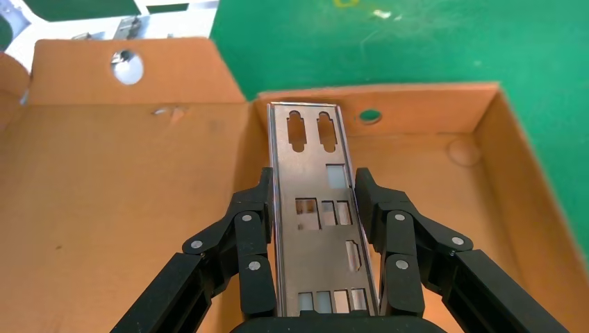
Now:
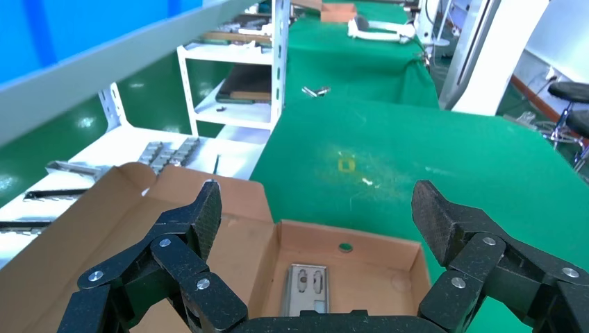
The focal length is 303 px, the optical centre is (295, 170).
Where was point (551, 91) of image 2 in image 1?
out of view
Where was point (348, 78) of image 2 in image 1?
out of view
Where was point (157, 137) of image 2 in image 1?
[82, 28]
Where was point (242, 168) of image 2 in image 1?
hidden
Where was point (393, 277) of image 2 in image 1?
[449, 145]
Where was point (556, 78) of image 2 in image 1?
out of view
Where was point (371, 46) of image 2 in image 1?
out of view
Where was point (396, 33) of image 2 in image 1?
out of view
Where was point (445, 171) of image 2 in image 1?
out of view
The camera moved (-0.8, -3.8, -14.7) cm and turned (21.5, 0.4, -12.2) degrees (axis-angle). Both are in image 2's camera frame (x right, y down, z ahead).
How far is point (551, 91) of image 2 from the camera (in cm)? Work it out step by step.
Match in image 1: out of view, so can't triangulate
Estimated depth: about 194.6 cm
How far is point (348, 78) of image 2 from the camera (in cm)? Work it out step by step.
Match in image 1: out of view, so can't triangulate
Estimated depth: about 119.1 cm
